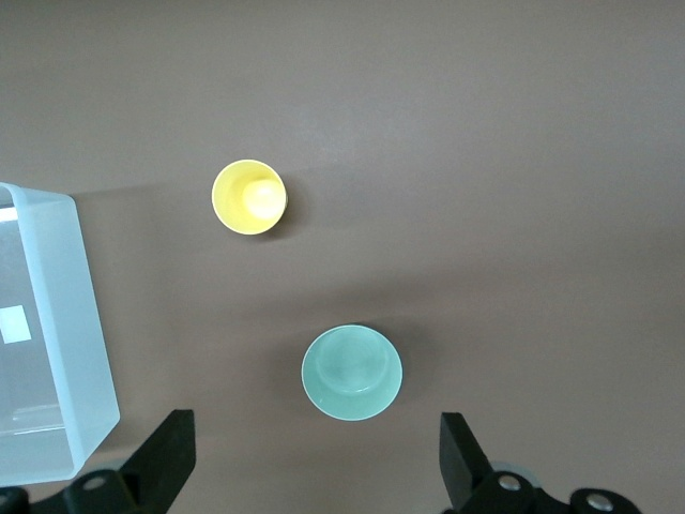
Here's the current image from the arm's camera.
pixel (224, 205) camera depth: 46.1 cm
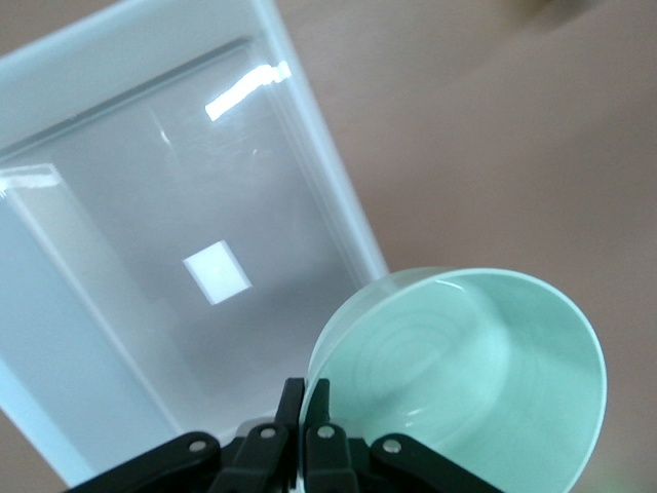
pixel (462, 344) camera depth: 20.2 cm
